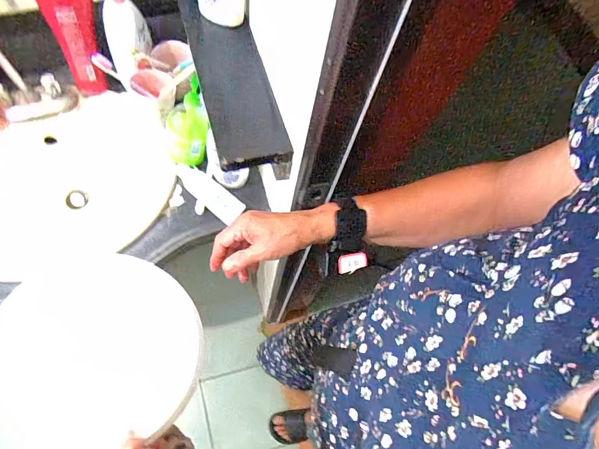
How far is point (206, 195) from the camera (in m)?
0.727
